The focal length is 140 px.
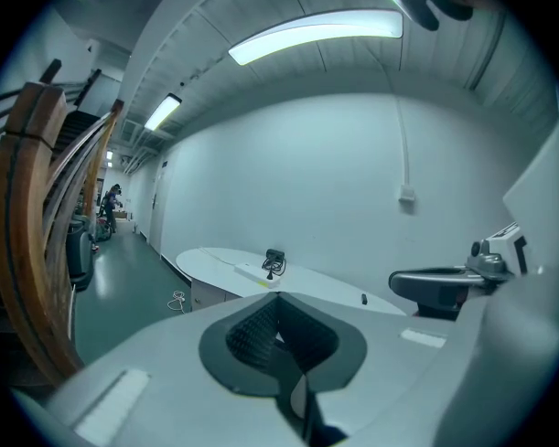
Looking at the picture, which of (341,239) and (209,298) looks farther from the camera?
(341,239)

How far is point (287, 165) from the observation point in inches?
39.89

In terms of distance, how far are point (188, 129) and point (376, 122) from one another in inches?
113.44

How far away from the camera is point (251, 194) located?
3.784 ft

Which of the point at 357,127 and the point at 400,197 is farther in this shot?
the point at 357,127

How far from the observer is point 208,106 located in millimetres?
1641

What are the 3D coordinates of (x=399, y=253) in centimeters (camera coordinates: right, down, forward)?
(69.3, 17.3, 64.7)

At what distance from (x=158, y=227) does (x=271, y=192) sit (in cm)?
263.3

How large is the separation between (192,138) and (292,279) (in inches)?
100.48

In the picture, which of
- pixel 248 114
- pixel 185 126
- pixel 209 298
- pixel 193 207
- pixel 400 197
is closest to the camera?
pixel 209 298

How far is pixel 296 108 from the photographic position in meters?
1.013

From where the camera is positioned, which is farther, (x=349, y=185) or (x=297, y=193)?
(x=297, y=193)

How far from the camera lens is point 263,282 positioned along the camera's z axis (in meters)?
0.562

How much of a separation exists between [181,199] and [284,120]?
175.2 centimetres

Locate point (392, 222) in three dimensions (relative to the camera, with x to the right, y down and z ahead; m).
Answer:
(0.656, -0.006, 0.681)

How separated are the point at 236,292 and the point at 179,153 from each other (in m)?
2.757

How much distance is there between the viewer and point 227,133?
1.404 m

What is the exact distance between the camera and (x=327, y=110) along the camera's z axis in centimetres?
88.6

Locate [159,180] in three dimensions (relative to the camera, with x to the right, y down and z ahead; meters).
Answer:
(-2.704, -0.984, 2.454)

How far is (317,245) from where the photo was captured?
87.7 cm

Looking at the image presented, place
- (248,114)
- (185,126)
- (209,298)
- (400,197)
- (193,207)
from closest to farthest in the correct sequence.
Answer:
1. (209,298)
2. (400,197)
3. (248,114)
4. (193,207)
5. (185,126)

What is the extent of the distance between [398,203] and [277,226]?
0.807 metres

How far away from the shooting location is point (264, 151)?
112.4cm
